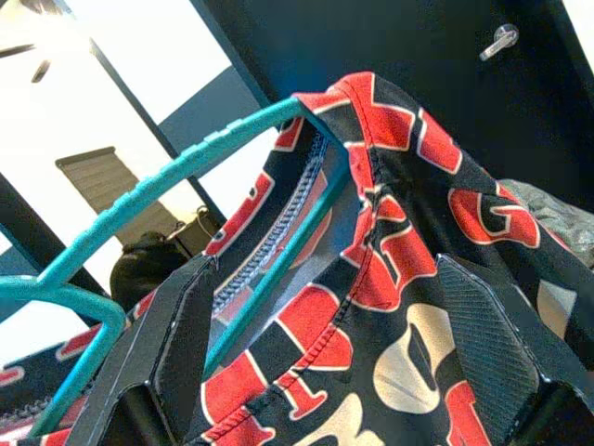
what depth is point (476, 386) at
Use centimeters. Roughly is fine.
9
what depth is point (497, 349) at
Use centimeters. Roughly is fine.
8
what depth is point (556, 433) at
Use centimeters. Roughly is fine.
7
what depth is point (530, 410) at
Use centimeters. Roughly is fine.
7
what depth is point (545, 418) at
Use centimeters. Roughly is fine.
7
